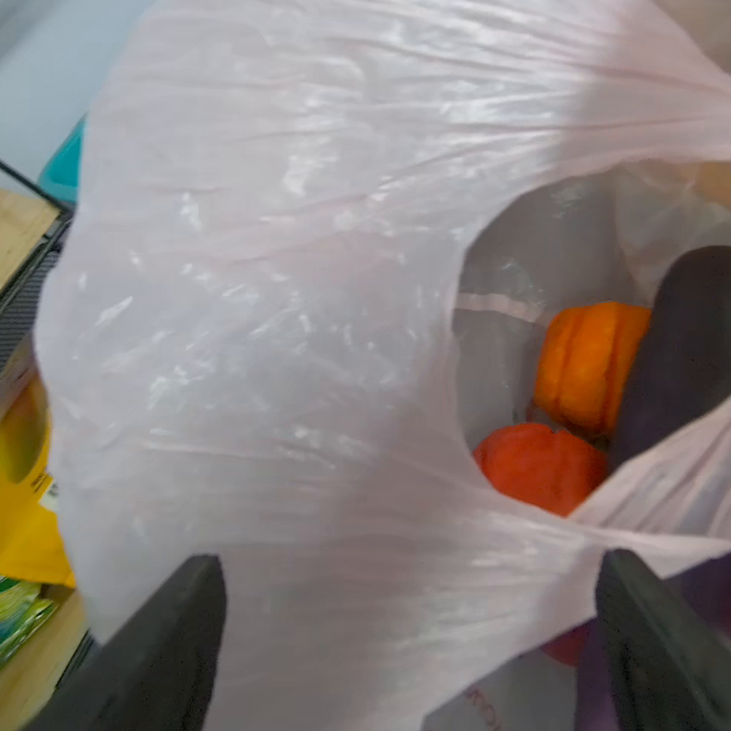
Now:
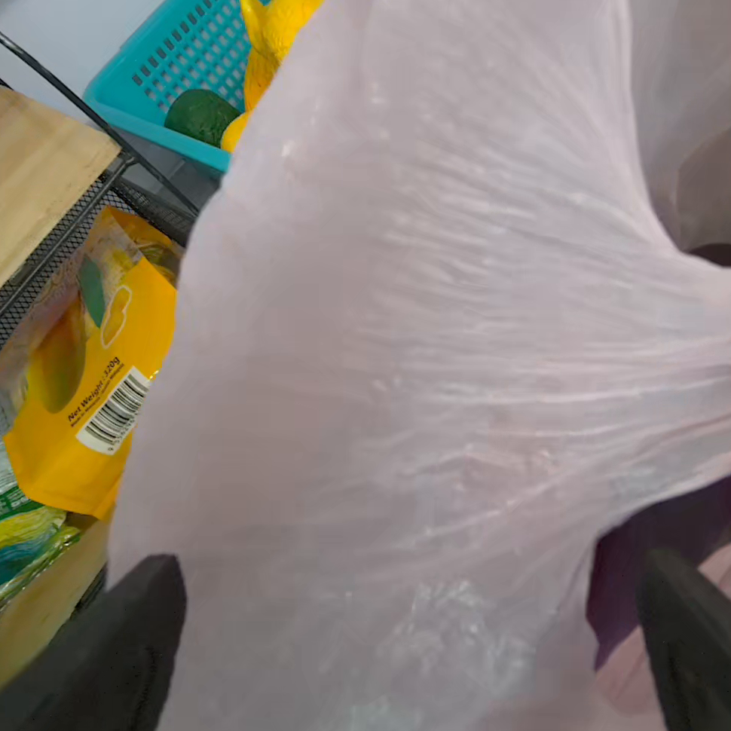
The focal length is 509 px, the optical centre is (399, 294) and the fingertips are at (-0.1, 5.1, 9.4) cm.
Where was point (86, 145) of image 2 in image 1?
[25, 214]
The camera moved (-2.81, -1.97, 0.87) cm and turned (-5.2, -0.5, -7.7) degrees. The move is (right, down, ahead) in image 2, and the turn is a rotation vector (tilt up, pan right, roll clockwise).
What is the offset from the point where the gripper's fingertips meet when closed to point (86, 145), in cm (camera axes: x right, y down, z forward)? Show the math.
Match in image 1: (25, 214)
Lens distortion: small
Corrected for the turn = (25, 214) rotated by (5.2, 0.5, 7.7) degrees = (41, 116)
Shift in x = 41 - 86 = -45 px
Pixels from centre = 41 - 399 = -358 px
Depth = (focal length * move right - pixels from centre * move ahead) / shift = (509 * (-2.81) - (-358) * 0.87) / (-45) = (-1430.29 - (-311.46)) / (-45) = -1118.83 / (-45) = 24.9 cm
Right of the camera: about -15.4 cm
Down from the camera: about -6.8 cm
From the fingertips = (right, down, depth) - fingertips = (-15.4, -6.8, 24.9) - (-0.1, 5.1, 9.4) = (-15.3, -11.9, 15.5) cm
Between the fingers? no
